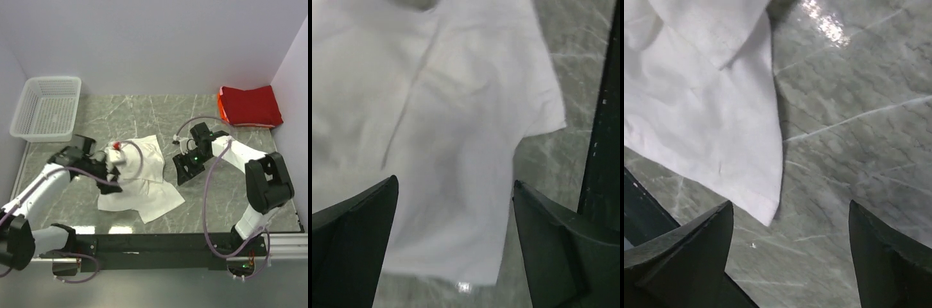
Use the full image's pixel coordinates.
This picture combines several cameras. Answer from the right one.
the shirt at (x=706, y=116) lateral side vs the fingertips: left
the shirt at (x=706, y=116) offset from the fingertips along pointing direction: 8 cm
